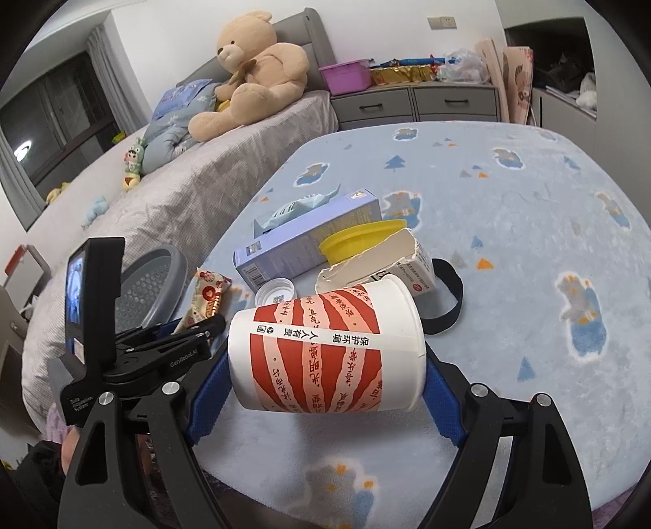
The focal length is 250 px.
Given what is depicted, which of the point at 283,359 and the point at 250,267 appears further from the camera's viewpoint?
the point at 250,267

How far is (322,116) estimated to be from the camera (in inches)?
43.73

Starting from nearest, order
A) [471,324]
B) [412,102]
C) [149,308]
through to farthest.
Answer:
[471,324] → [149,308] → [412,102]

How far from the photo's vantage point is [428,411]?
0.130 meters

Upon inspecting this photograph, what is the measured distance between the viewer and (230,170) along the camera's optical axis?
692 mm

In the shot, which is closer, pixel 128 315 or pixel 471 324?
pixel 471 324

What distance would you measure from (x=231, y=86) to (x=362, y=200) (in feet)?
5.193

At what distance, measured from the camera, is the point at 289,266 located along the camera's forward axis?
240mm

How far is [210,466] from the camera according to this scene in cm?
13.5

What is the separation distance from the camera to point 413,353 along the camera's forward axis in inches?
3.54

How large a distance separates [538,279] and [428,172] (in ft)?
0.732

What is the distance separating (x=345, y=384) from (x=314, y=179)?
36.9cm

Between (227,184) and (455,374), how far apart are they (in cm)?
76.3

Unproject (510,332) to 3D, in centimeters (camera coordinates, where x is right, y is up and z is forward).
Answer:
(13.5, -4.4, 14.3)

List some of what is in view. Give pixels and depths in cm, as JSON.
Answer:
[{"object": "purple bin", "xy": [346, 75], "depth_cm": 103.0}, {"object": "teddy bear", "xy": [252, 77], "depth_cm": 104.7}, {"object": "black strap", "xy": [448, 301], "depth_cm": 17.9}]

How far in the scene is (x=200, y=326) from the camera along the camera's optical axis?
195 mm

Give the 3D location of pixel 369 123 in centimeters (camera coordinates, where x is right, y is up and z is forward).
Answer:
(24.4, 83.7, 120.5)

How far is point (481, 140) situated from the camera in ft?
1.174
